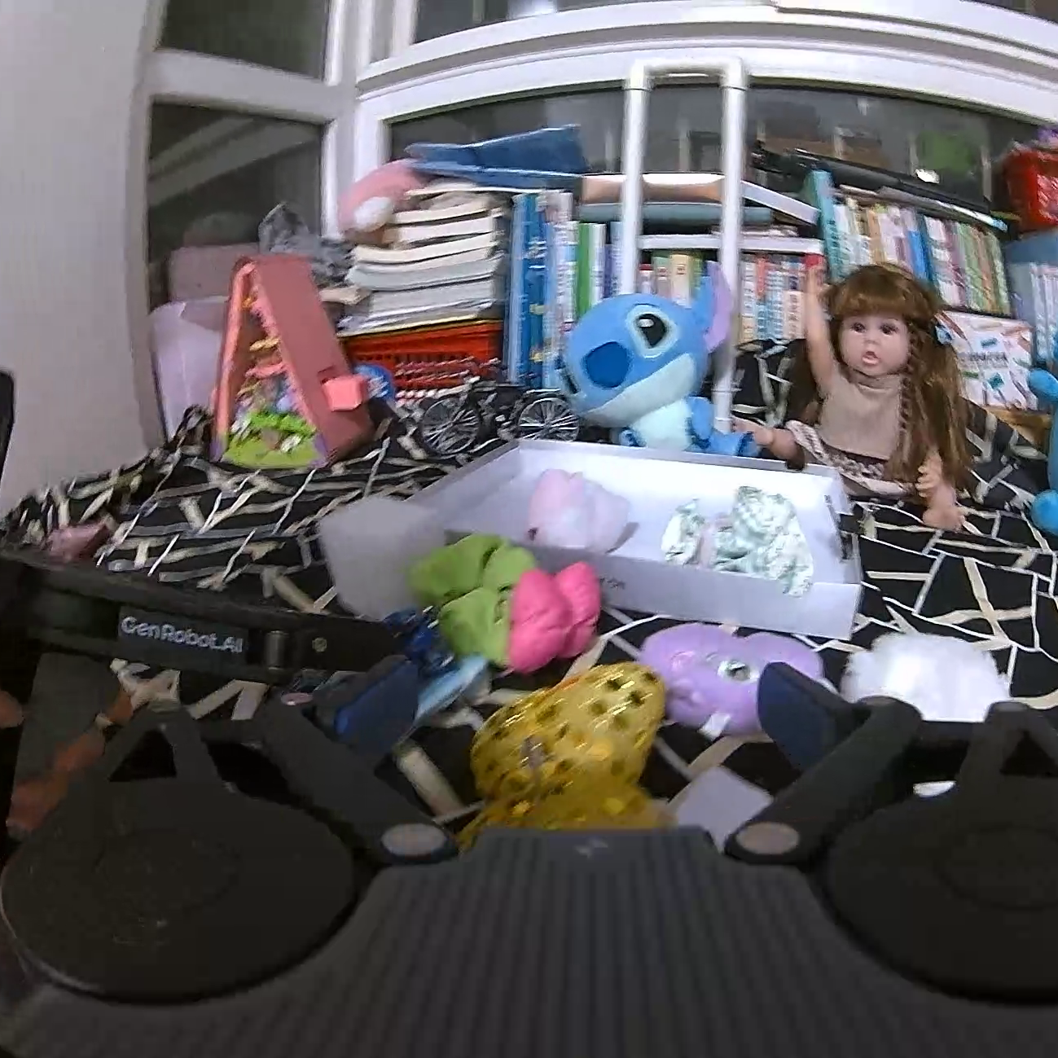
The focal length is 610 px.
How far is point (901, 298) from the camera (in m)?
0.454
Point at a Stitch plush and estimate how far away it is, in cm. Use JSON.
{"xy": [642, 367], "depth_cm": 52.2}
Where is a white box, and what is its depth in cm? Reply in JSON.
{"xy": [731, 599], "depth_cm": 31.9}
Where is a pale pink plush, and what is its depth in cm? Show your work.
Pixel: (577, 506)
Edge pixels: (528, 505), (630, 517)
Size in the image = √((630 − 528)² + (517 − 505)²) = 103 px
Physical size ≈ 6.7 cm
Distance = focal length × physical size ÷ size in the image = 610 × 6.7 ÷ 103 = 39.7 cm
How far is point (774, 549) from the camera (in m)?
0.325
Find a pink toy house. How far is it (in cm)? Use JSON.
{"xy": [283, 375], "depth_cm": 60.1}
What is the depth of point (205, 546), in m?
0.416
